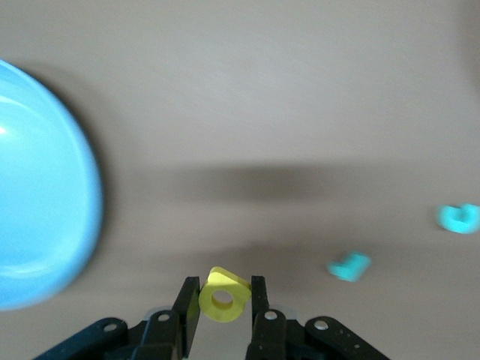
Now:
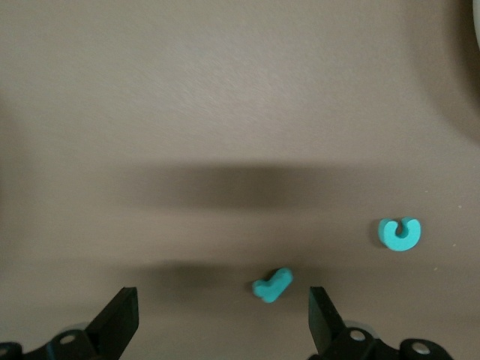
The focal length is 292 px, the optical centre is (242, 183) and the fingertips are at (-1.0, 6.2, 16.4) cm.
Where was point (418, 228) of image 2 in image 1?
[477, 213]
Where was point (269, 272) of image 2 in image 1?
[339, 254]
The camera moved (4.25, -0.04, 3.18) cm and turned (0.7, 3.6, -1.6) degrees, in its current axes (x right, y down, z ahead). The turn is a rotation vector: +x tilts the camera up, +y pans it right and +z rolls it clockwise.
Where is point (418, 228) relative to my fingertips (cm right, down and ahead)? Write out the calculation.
Match in image 1: (477, 213)
Lens distortion: small
Corrected for the turn = (477, 213) rotated by (-0.7, -3.6, 1.6) degrees = (448, 221)
Parallax in x = 448 − 418 = 30 px
Pixels from centre = 448 − 242 = 206 px
Depth = (focal length × move right − pixels from centre × move ahead) / parallax = (292 × 4.25 − 206 × 3.18) / 30 = (1241 − 655.08) / 30 = 585.92 / 30 = 19.5 cm
Right of the camera = (x − centre x) × depth / focal length = (418 − 242) × 19.5 / 292 = 11.8 cm
Down from the camera = (y − centre y) × depth / focal length = (228 − 183) × 19.5 / 292 = 3.0 cm
Offset = (right, down, depth) − fingertips = (11.8, 3.0, 19.5) − (-1.0, 6.2, 16.4) = (12.8, -3.2, 3.1) cm
If I closed now, would that point be between the fingertips? no
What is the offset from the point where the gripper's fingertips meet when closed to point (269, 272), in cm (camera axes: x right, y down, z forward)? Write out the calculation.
Match in image 1: (339, 254)
Lens distortion: small
Corrected for the turn = (339, 254) rotated by (-0.7, -3.6, 1.6) degrees = (317, 259)
Parallax in x = 317 − 269 = 48 px
Pixels from centre = 317 − 242 = 75 px
Depth = (focal length × move right − pixels from centre × move ahead) / parallax = (292 × 4.25 − 75 × 3.18) / 48 = (1241 − 238.5) / 48 = 1002.5 / 48 = 20.9 cm
Right of the camera = (x − centre x) × depth / focal length = (269 − 242) × 20.9 / 292 = 1.9 cm
Down from the camera = (y − centre y) × depth / focal length = (272 − 183) × 20.9 / 292 = 6.4 cm
Offset = (right, down, depth) − fingertips = (1.9, 6.4, 20.9) − (-1.0, 6.2, 16.4) = (2.9, 0.2, 4.5) cm
If I closed now, would that point be between the fingertips? no
